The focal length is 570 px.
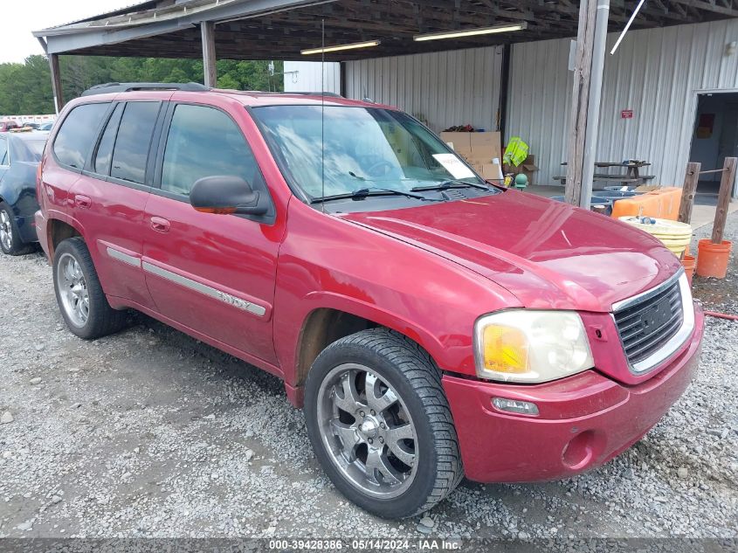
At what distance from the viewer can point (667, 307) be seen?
254cm

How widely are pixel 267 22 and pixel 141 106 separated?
28.4 ft

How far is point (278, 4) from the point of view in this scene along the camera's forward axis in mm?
8820

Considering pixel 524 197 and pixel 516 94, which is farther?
pixel 516 94

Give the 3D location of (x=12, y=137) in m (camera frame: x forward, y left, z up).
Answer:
(7.60, 4.74, 1.85)

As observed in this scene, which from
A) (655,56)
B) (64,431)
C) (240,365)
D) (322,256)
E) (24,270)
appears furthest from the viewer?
(655,56)

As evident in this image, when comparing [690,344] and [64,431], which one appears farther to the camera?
[64,431]

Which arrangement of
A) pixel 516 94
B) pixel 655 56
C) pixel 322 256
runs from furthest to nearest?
pixel 516 94 → pixel 655 56 → pixel 322 256

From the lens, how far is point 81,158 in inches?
167

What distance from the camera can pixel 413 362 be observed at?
228 centimetres

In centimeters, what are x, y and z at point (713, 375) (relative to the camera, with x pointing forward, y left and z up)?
(391, -235, -68)

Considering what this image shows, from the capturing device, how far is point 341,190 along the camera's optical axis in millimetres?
2924

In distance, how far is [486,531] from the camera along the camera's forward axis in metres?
2.47

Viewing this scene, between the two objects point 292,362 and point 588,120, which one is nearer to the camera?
point 292,362

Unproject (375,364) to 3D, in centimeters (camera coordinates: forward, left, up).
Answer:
(233, -2, -36)

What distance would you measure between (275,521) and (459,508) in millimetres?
831

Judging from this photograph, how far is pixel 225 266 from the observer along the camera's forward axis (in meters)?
2.99

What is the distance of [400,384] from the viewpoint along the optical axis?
226cm

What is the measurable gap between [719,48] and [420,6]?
654 cm

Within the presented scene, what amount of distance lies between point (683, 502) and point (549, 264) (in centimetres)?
136

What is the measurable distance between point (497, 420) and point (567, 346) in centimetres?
37

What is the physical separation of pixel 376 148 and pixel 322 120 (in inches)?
14.6

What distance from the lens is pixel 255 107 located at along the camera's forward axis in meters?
3.15
